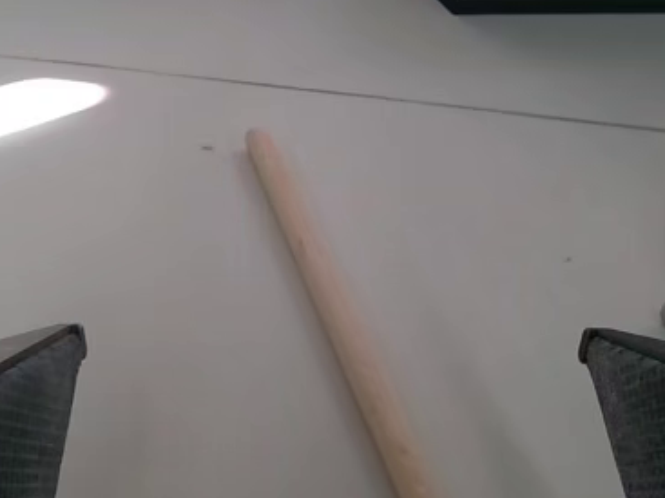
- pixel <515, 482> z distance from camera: 15 cm
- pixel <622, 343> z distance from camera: 10 cm
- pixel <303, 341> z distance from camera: 17 cm
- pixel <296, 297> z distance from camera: 19 cm
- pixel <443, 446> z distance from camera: 16 cm
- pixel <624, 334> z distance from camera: 10 cm
